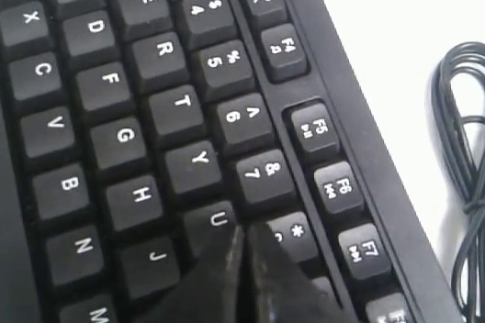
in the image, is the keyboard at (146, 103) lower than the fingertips No.
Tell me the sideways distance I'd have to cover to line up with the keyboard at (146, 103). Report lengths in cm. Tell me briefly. My estimate is 2.9 centimetres to the left.
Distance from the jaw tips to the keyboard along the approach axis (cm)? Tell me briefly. Approximately 3.2 centimetres.
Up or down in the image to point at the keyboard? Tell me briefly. In the picture, up.
